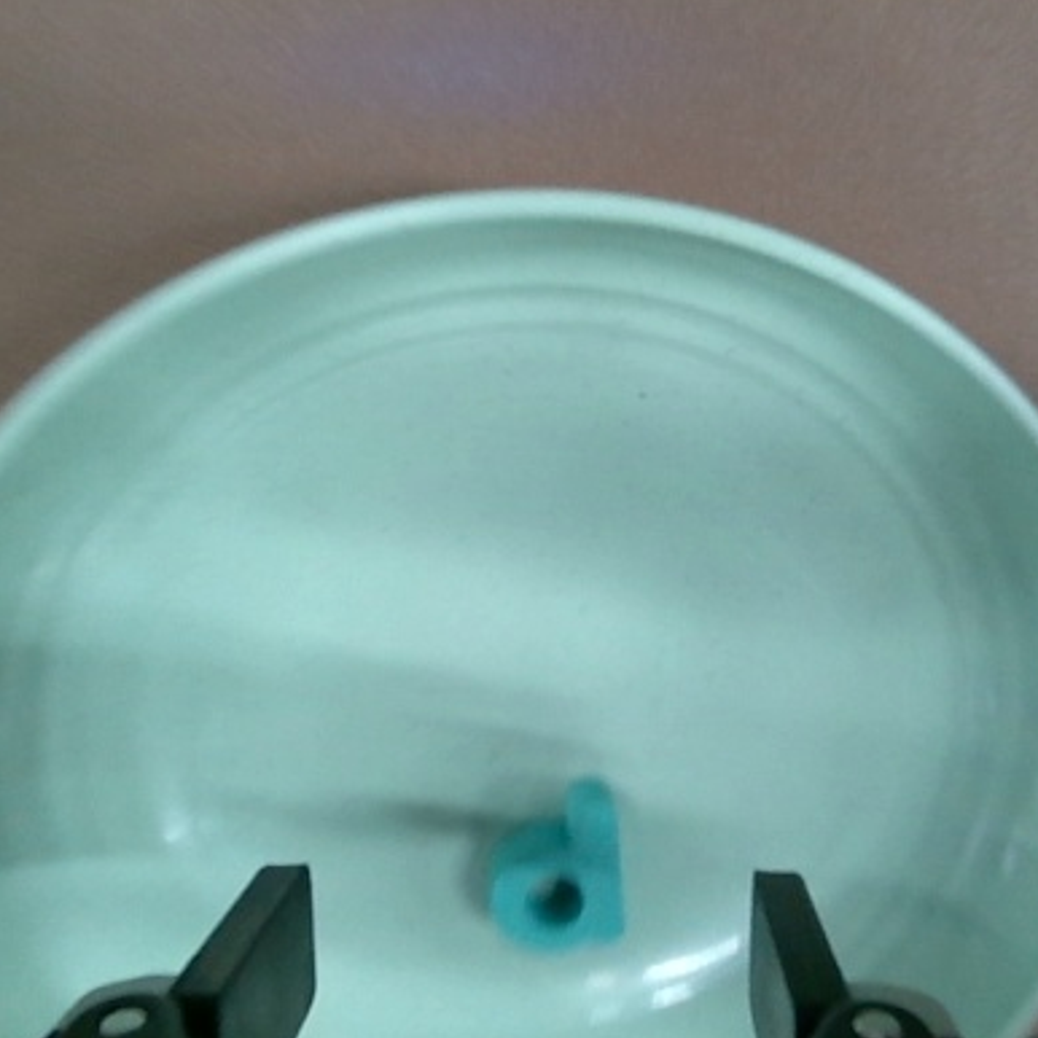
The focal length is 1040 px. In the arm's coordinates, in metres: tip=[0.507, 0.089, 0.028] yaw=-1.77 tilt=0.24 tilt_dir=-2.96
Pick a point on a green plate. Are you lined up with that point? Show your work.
Green plate: pixel (173, 485)
Going straight down, the gripper lands at: (531, 821)
Offset right in the image: about -0.051 m
Offset up in the image: about 0.067 m
Image right, in the arm's axes = (cos(yaw), sin(yaw)) = (cos(-1.77), sin(-1.77)) = (-0.198, -0.980)
Image up, in the arm's axes = (-sin(yaw), cos(yaw)) = (0.980, -0.198)
Move = offset right * image right + offset up * image up = -0.051 * (-0.198, -0.980) + 0.067 * (0.980, -0.198) = (0.076, 0.037) m
Goal = tip + move = (0.507, 0.089) + (0.076, 0.037) = (0.583, 0.126) m
Distance to move = sqrt(0.076^2 + 0.037^2) = 0.085 m
Lined up (within 0.02 m)? 0.085 >= 0.02, so no
